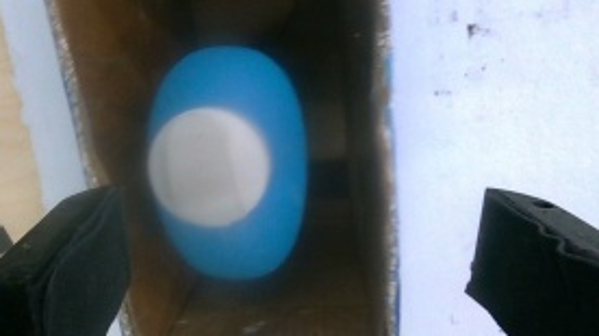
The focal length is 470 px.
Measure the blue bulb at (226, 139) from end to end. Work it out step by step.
Real size ≈ 7.7 cm
Edge pixels: (226, 48), (226, 278)
Apparent size = 278 - 48 = 230 px
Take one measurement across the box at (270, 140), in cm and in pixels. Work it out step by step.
Real size ≈ 10.1 cm
Edge pixels: (80, 149), (390, 135)
Apparent size = √((390 - 80)² + (149 - 135)²) = 310 px
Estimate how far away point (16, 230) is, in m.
0.37
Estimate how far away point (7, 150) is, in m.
0.35
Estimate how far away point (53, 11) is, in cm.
14.7
